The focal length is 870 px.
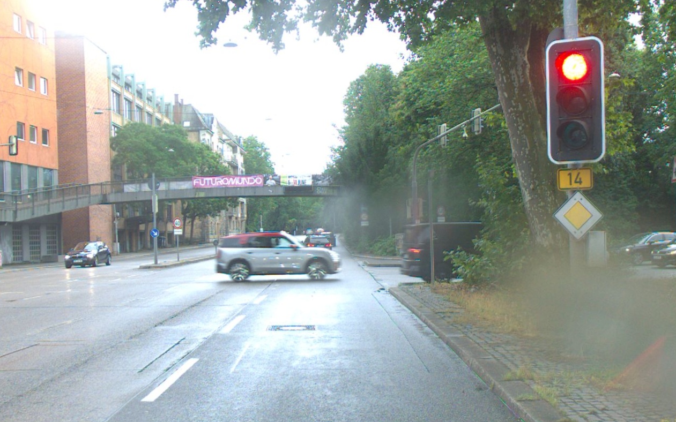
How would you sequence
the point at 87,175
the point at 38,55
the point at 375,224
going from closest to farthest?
the point at 375,224
the point at 38,55
the point at 87,175

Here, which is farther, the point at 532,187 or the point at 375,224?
the point at 375,224

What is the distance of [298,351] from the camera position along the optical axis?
11432 millimetres

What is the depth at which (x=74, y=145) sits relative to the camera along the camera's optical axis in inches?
3053

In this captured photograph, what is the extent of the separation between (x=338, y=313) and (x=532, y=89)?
30.1 feet

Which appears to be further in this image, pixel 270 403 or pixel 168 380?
pixel 168 380

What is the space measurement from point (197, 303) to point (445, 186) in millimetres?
49662

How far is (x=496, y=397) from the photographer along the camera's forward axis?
26.9 ft

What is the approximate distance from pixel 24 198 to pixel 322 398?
6257cm

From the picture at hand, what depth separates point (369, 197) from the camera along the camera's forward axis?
62935mm

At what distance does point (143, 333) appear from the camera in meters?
14.0

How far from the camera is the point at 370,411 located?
25.1 feet

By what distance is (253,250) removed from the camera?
29.9 meters

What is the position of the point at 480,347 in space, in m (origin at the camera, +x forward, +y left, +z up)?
(10.75, -1.76, -1.63)

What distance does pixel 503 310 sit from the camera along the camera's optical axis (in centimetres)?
1473

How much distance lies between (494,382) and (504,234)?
14582 mm

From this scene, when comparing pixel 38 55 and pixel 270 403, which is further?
pixel 38 55

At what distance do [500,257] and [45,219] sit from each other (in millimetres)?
55504

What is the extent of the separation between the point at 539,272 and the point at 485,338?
10751mm

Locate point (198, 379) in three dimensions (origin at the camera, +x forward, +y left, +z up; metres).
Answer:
(9.21, 1.49, -1.73)

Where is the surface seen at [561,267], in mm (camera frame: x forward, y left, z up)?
(21912, -5638, -1370)

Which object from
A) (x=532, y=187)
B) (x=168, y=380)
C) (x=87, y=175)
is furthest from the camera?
(x=87, y=175)

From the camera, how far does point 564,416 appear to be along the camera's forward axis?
7055 millimetres
